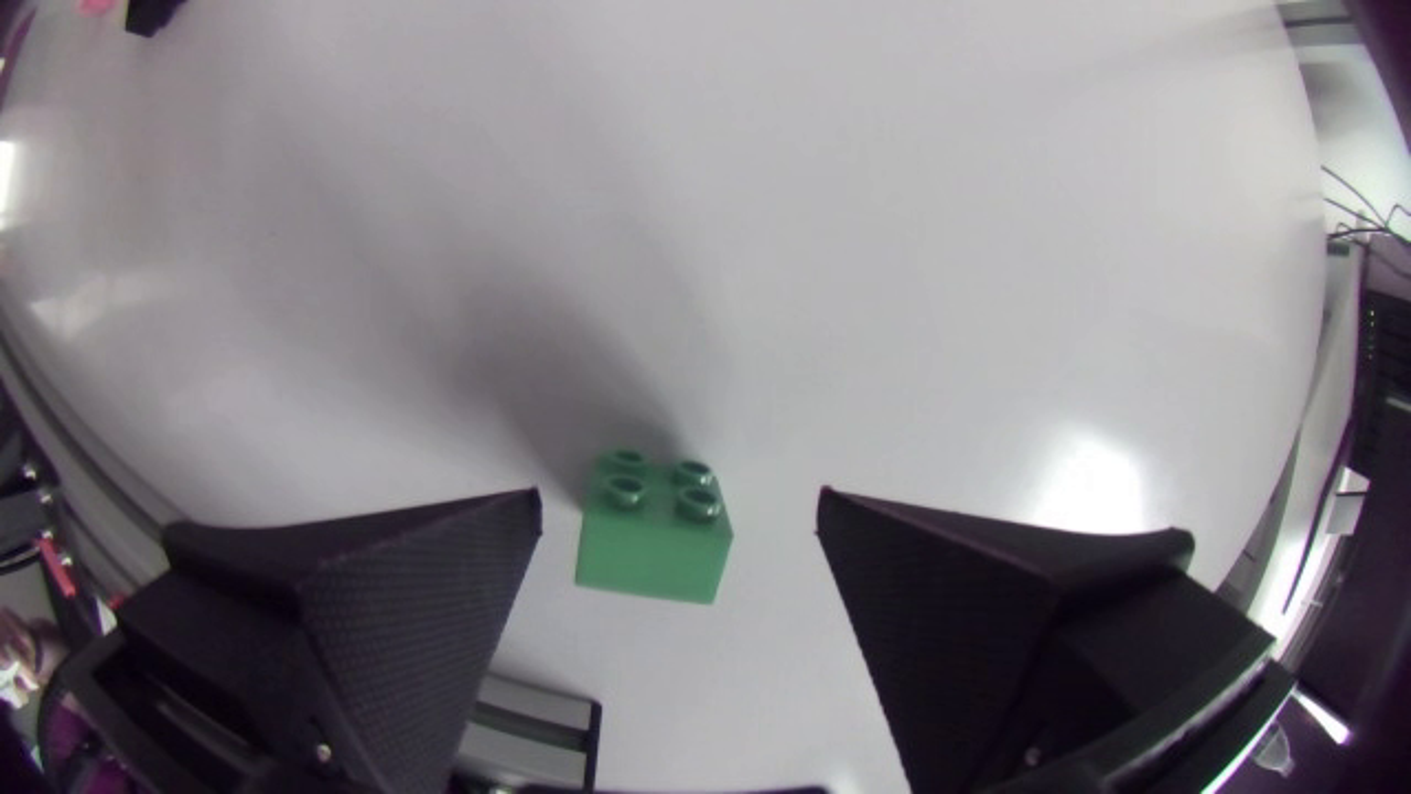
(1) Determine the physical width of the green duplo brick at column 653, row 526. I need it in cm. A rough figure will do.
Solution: approximately 3 cm
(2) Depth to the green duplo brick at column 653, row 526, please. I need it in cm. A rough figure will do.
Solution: approximately 10 cm
